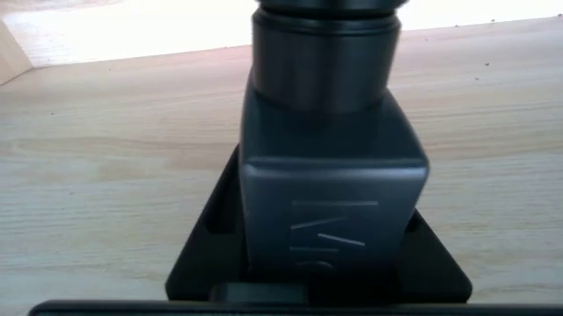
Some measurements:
### I want to know how far pixel (379, 136) is from the camera.
6.2cm

### In this picture, how far from the camera is the dark square-bodied bottle @ (331, 202)?
6.1cm

### Depth reading at pixel (160, 105)?
30.3cm

### I'd like to know the distance between the dark square-bodied bottle @ (331, 202) and pixel (379, 136).
1.8cm

### Who's closer to the camera, pixel (247, 253) or pixel (445, 238)?
Pixel (247, 253)

### At what distance from the camera does pixel (351, 169) appear?
5.7cm

